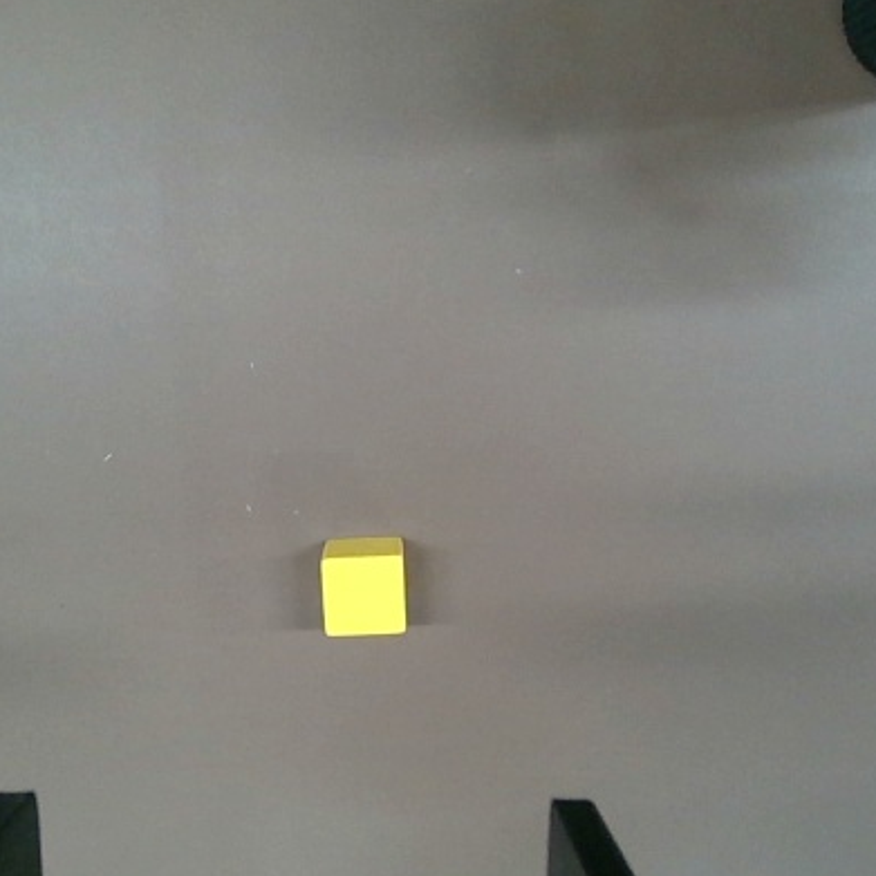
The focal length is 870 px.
> Find: distance between gripper tips and the yellow block. (Use "n/a" if it's out of view.)
14 in
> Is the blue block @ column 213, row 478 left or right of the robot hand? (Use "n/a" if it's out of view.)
n/a
